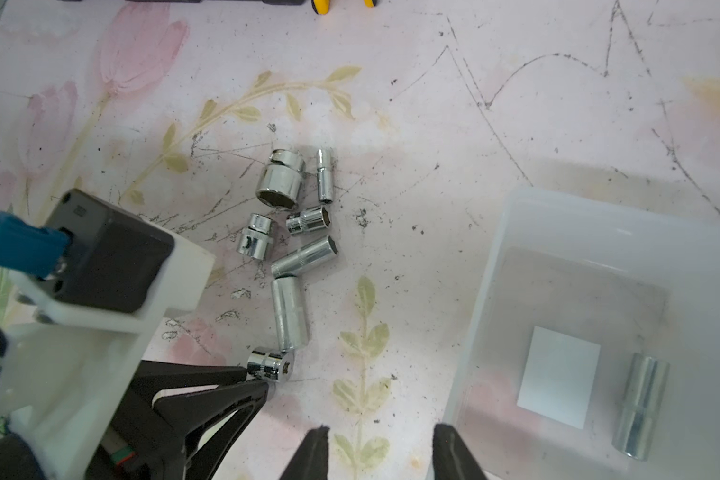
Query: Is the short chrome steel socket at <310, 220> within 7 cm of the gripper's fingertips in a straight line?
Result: nope
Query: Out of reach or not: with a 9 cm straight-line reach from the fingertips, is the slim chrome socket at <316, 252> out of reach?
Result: yep
